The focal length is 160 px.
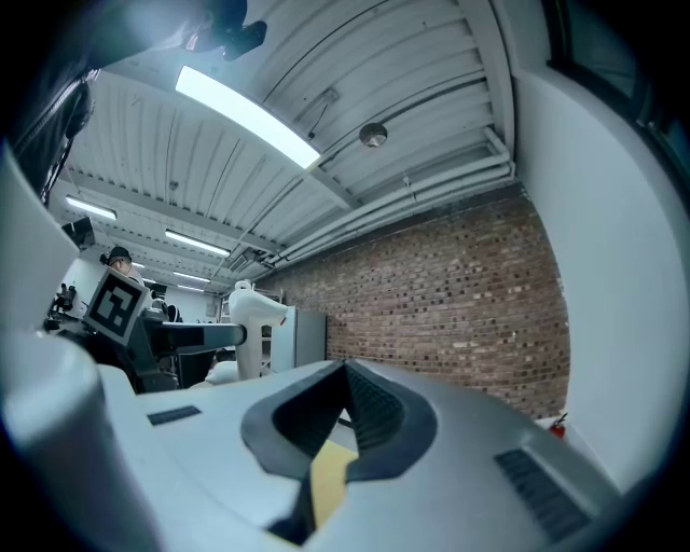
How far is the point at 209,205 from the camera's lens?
1794mm

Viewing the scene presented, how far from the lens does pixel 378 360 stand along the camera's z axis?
1586 millimetres

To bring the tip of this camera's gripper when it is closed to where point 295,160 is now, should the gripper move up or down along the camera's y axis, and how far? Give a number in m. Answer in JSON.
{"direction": "up", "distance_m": 0.963}

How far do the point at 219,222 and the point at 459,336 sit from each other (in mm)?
3476

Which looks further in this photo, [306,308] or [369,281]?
[306,308]

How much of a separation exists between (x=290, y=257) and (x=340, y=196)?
4.658 ft

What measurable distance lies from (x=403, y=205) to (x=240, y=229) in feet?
8.427

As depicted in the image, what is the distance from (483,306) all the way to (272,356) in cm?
231.3

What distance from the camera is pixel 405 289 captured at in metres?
1.598

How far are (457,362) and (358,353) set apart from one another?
1.024m

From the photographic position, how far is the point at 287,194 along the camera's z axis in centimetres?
182.6

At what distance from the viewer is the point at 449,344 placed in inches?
48.32

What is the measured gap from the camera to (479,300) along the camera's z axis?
3.792ft

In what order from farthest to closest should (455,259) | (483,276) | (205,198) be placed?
(205,198) > (455,259) > (483,276)

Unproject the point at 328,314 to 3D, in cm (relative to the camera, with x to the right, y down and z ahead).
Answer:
(-26.1, 49.1, 217.7)

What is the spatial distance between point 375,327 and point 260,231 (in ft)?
7.876

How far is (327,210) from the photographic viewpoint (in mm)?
2163

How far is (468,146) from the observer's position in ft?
3.588

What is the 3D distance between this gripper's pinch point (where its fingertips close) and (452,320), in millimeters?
1508

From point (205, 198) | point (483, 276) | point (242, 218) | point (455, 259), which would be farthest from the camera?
point (242, 218)

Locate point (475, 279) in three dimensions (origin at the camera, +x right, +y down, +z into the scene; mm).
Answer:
(1111, 13, 1203)

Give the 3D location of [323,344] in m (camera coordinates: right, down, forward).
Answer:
(-0.304, 0.857, 2.014)

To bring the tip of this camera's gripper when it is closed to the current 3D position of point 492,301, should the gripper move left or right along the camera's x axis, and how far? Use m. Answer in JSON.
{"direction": "right", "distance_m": 1.202}

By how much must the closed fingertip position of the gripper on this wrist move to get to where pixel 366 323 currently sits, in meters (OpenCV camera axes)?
(0.214, 0.461, 1.680)

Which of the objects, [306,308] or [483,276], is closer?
[483,276]

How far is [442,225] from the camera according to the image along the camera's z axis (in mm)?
1486

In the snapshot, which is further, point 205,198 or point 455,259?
point 205,198
